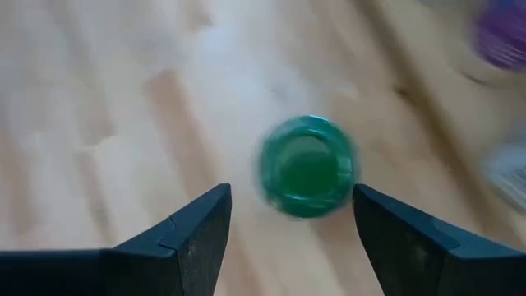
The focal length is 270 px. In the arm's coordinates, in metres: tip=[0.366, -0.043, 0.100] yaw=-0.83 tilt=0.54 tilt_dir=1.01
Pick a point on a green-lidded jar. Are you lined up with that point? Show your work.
Green-lidded jar: at (313, 159)
Spot straight below the gripper: (295, 194)
Gap right in the image ≈ 0.008 m
Gap up in the image ≈ 0.016 m
Image right, in the arm's axes = (cos(yaw), sin(yaw)) = (cos(-0.83), sin(-0.83)) = (0.675, -0.738)
Image up, in the arm's axes = (-sin(yaw), cos(yaw)) = (0.738, 0.675)
Move = gap right * image right + gap up * image up = 0.008 * (0.675, -0.738) + 0.016 * (0.738, 0.675) = (0.017, 0.005) m
Target = tip + move = (0.366, -0.043) + (0.017, 0.005) = (0.383, -0.038) m
Distance to move = sqrt(0.017^2 + 0.005^2) = 0.018 m
Lined up (within 0.02 m)? 0.018 < 0.02, so yes
